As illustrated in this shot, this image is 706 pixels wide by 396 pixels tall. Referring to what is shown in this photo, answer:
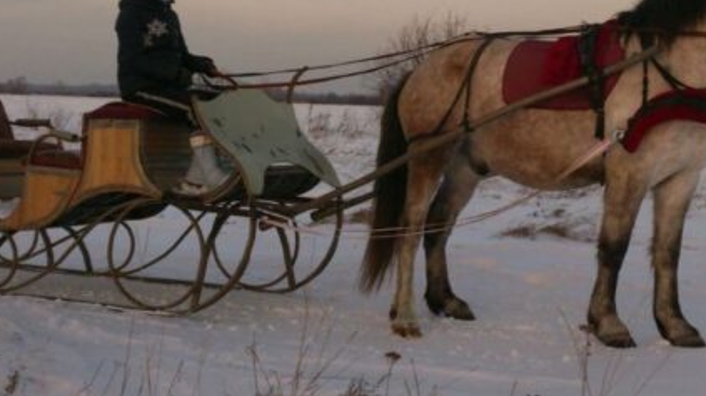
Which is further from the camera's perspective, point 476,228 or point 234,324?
point 476,228

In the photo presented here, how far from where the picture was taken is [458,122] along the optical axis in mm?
5837

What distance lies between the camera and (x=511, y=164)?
5738 millimetres

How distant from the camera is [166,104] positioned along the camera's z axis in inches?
230

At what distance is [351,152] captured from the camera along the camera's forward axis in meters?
17.4

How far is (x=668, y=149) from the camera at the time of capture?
5095 mm

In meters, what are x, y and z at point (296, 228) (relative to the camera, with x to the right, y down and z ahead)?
(-0.33, 0.17, 5.70)

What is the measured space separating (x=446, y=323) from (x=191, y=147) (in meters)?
1.95

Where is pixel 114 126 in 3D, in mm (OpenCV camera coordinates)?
(-1416, -427, 5822)

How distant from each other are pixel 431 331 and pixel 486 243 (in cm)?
340

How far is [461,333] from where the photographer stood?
5780 mm

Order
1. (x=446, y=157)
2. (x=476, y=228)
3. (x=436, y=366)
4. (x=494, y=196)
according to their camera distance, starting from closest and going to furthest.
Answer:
(x=436, y=366) < (x=446, y=157) < (x=476, y=228) < (x=494, y=196)

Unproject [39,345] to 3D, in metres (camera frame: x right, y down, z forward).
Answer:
(-1.56, 0.73, 4.96)

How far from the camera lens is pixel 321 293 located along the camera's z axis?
22.6 feet

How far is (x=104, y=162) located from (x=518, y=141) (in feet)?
8.01

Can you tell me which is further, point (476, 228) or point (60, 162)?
point (476, 228)

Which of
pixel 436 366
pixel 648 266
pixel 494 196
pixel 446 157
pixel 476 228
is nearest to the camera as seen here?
pixel 436 366

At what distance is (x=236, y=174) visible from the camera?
18.6 ft

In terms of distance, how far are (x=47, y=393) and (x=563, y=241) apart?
6284mm

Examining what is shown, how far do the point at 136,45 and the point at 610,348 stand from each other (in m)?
3.21

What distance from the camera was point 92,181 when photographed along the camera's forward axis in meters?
5.91

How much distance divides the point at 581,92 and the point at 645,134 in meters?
0.42

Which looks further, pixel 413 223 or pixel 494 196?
pixel 494 196
